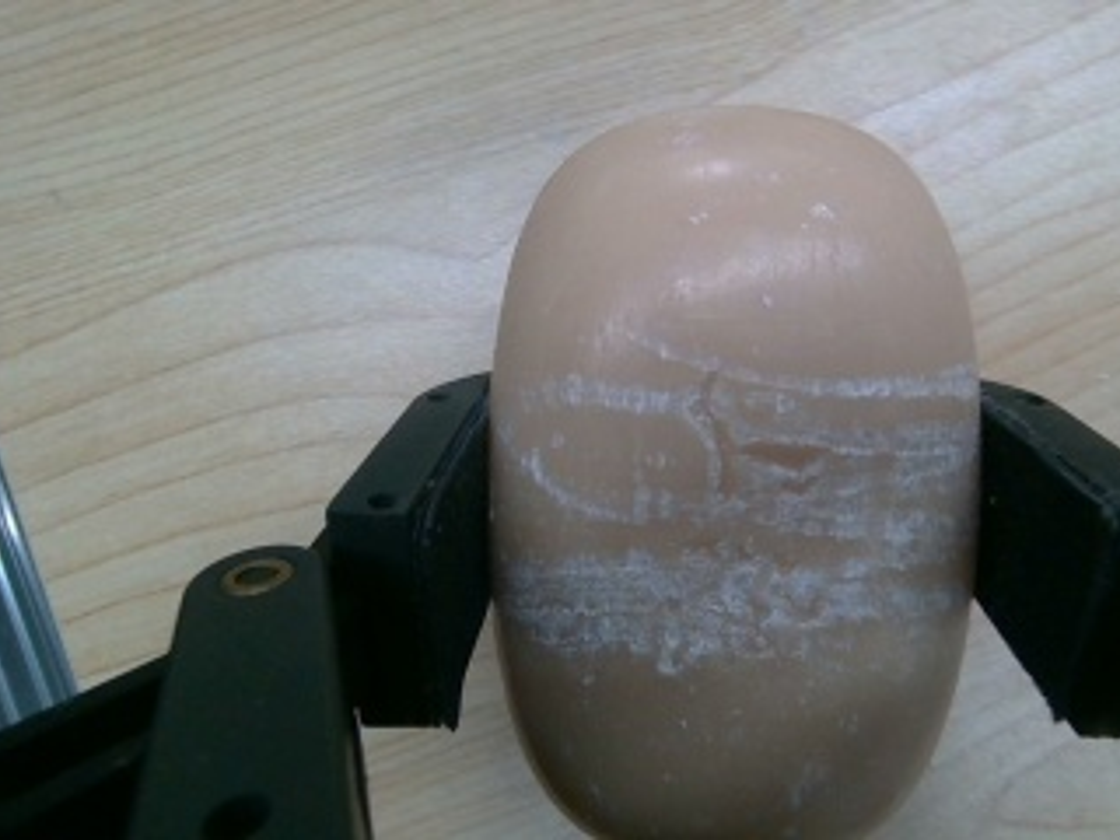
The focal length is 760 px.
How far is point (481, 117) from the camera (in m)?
0.127
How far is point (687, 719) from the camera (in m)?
0.077
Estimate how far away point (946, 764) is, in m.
0.129
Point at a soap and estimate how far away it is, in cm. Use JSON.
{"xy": [733, 435], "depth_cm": 7.5}
